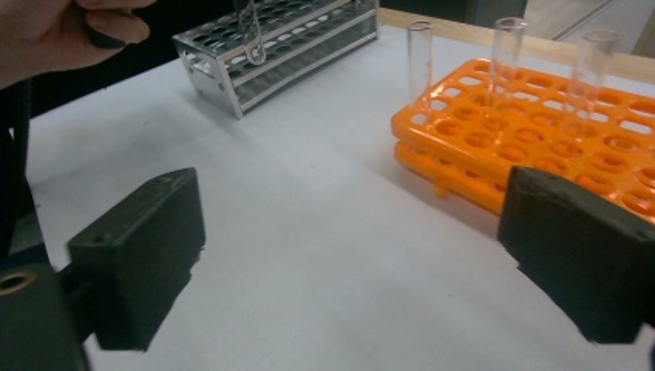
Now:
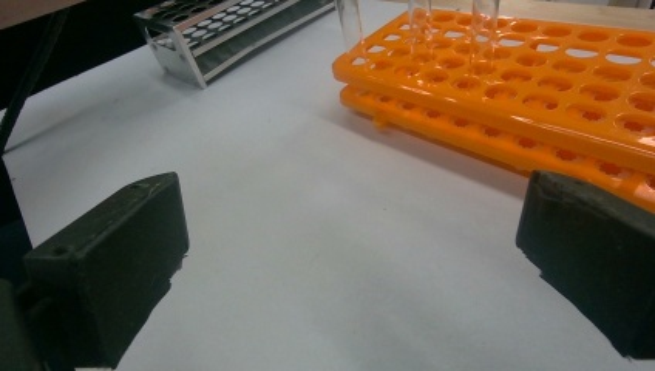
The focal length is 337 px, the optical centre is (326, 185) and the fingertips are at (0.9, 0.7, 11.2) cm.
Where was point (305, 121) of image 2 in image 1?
[352, 171]
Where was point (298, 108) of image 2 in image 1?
[345, 156]
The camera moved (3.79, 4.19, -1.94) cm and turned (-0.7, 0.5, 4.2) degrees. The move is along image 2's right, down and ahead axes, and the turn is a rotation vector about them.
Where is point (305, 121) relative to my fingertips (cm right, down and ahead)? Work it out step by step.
Same point in image 1: (352, 171)
Lens distortion: small
Without the rotation = (352, 171) rotated by (0.7, -0.5, -4.2) degrees = (348, 165)
Shift in y = 165 − 121 = 44 px
Pixels from centre = 165 − 185 = -20 px
Depth = (focal length × move down − pixels from centre × move ahead) ÷ shift = (337 × 4.19 − (-20) × (-1.94)) ÷ 44 = (1412.03 − 38.8) ÷ 44 = 1373.23 ÷ 44 = 31.2 cm
Right of the camera = (x − centre x) × depth ÷ focal length = (305 − 326) × 31.2 ÷ 337 = -1.9 cm
Down from the camera = (y − centre y) × depth ÷ focal length = (121 − 185) × 31.2 ÷ 337 = -5.9 cm
Offset = (right, down, depth) − fingertips = (-1.9, -5.9, 31.2) − (0.9, 0.7, 11.2) = (-2.8, -6.6, 20.0) cm
Between the fingers? no
